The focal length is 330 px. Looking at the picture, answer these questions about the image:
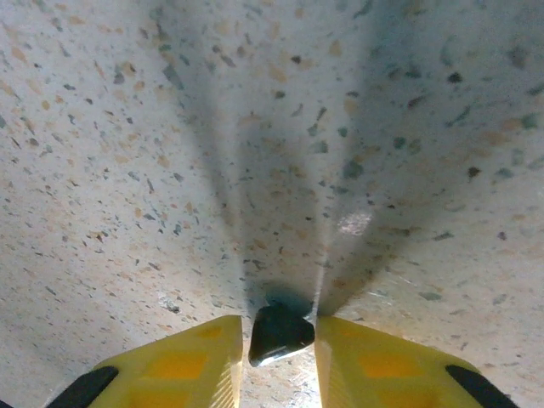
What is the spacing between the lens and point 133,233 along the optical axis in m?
0.093

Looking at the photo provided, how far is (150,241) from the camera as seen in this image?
0.093m

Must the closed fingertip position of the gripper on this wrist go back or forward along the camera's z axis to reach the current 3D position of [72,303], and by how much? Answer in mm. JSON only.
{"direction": "forward", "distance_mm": 47}

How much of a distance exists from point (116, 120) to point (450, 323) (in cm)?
8.6

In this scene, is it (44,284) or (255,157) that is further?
(44,284)

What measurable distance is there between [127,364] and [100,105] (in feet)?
0.171

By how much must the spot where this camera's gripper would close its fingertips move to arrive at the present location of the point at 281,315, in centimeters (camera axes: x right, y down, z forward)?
(0.1, -0.6, -0.4)

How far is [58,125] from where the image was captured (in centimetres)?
7.6

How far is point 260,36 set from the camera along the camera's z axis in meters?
0.050

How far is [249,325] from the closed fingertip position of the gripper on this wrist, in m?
0.014

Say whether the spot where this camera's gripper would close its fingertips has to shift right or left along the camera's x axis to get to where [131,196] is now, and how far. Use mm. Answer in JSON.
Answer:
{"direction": "left", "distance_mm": 37}

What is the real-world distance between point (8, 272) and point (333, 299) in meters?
0.142

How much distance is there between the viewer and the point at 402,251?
0.219 ft

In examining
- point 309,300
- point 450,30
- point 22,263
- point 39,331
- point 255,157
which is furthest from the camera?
point 39,331

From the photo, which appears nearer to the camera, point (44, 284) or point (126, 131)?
point (126, 131)

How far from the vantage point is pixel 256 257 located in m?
0.082

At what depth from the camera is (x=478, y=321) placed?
0.237ft

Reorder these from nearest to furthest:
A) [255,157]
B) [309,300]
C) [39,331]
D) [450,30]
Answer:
[450,30] → [255,157] → [309,300] → [39,331]

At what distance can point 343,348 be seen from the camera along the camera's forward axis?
0.228 ft

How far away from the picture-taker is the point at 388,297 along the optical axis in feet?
0.251

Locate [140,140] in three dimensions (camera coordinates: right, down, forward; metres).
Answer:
(-0.028, -0.014, 0.070)

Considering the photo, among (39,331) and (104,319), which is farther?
(39,331)

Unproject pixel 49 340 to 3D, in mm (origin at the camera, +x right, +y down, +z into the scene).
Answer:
(-126, 75, 186)

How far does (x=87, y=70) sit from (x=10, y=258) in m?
0.108

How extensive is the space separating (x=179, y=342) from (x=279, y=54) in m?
0.061

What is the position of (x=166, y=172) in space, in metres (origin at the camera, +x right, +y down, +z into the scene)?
(-0.024, -0.008, 0.074)
